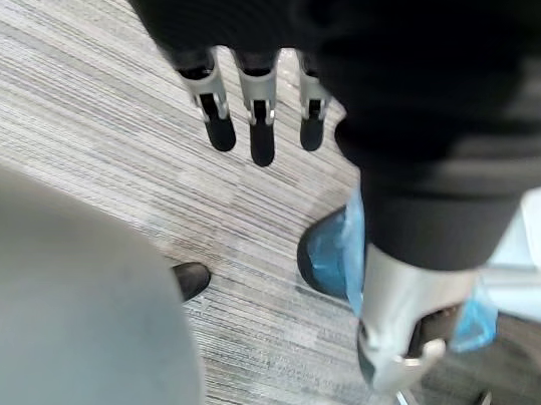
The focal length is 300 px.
**What depth does the camera see the point at 208,229 at?**
approximately 23.0 in

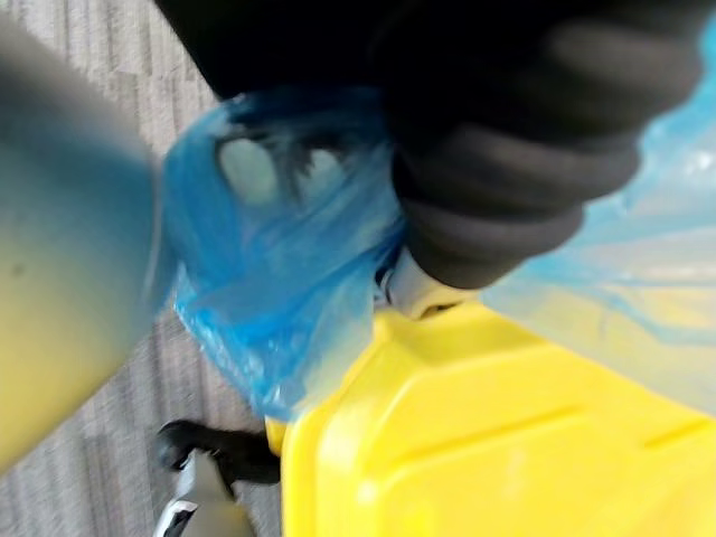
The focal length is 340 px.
**What depth does the camera see the point at 318,144 at?**
approximately 3.3 in

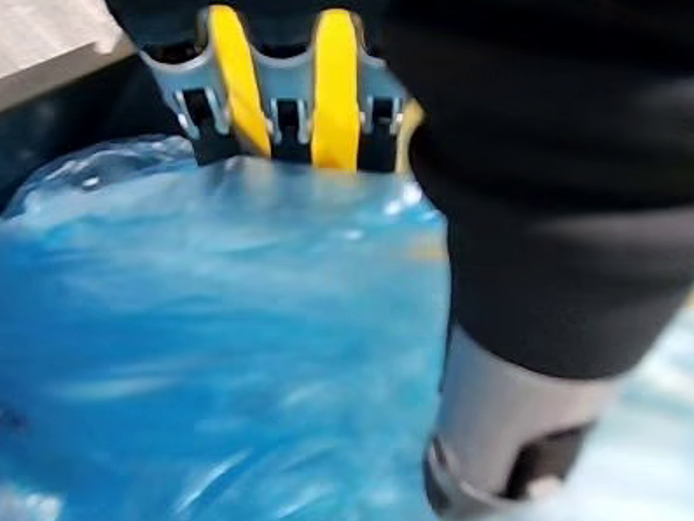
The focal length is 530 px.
**What depth does the camera see the point at 486,408 at?**
approximately 2.9 in

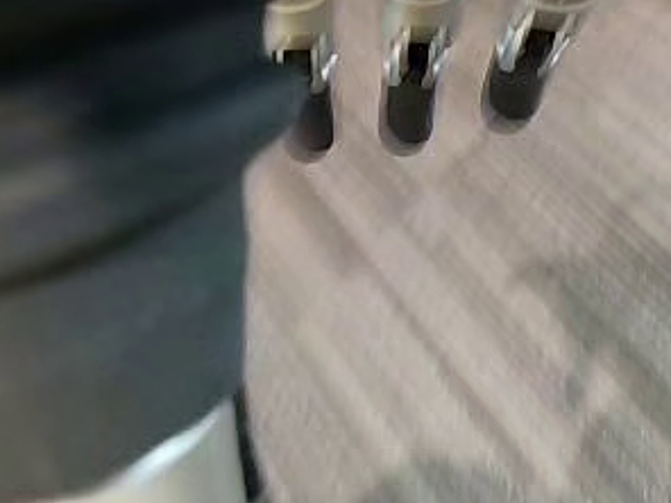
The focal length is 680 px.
**What depth does the camera see the point at 429,399 at?**
approximately 22.5 in

